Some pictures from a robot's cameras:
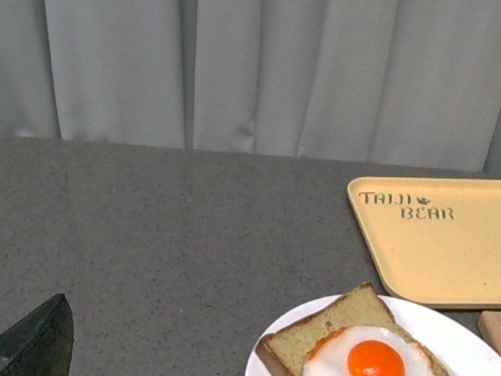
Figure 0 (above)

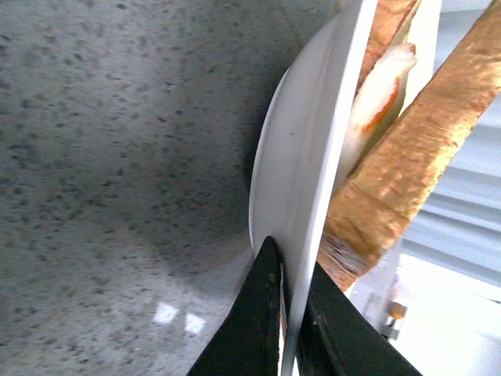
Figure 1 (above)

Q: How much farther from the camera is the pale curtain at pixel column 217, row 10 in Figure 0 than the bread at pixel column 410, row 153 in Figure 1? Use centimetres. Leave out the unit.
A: 53.6
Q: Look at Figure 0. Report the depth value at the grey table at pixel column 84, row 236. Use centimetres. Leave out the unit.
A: 55.4
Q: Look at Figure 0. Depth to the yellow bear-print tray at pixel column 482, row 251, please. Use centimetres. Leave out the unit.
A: 58.0
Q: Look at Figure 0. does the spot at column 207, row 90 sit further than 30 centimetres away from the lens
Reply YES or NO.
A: YES
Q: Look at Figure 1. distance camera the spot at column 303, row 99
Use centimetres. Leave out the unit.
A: 8.9
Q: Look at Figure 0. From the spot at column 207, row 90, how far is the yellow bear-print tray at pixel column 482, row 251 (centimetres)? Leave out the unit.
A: 38.1
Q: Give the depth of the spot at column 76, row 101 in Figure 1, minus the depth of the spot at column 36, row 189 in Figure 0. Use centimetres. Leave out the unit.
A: -54.6
